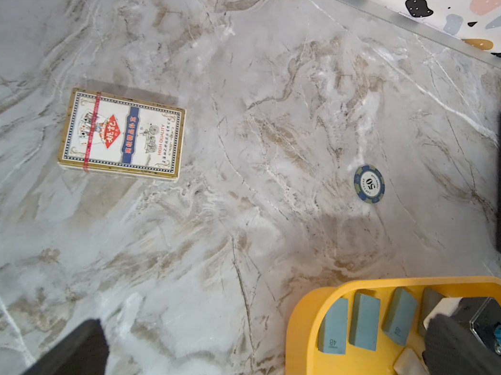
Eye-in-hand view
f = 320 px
Q1. Is the poker chip on the left or right of the gripper as seen in the photo?
A1. right

Q2. How far ahead of the fingertips is the poker chip, measured along the gripper's pointing direction? Use millimeters. Roughly is fine. Just the number.
A2. 243

